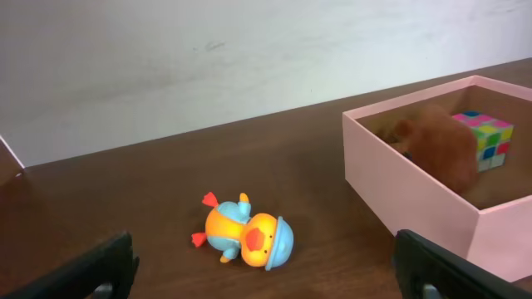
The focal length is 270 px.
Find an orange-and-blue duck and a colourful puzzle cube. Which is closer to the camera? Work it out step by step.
Orange-and-blue duck: at (259, 236), depth ~ 26.9 cm
Colourful puzzle cube: at (492, 129), depth ~ 30.7 cm
Compare the depths: 26.9 < 30.7
Closer: orange-and-blue duck
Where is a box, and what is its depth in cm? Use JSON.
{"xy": [477, 223], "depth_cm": 17.8}
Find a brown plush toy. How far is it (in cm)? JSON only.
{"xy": [436, 139], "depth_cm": 28.7}
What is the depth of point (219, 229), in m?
0.283
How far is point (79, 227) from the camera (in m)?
0.398
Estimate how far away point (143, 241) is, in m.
0.347
